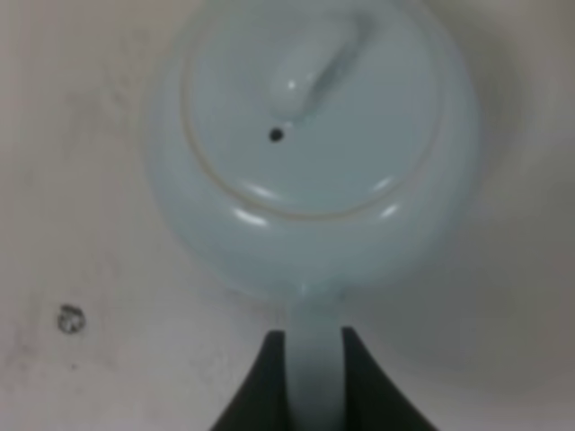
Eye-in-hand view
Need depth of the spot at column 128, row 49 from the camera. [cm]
19 centimetres.
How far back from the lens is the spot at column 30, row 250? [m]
0.18 metres.
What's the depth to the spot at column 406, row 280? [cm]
16 centimetres.
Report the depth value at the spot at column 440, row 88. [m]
0.16 metres.
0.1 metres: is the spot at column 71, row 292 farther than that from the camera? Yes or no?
Yes.
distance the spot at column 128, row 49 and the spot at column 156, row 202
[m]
0.06 metres.
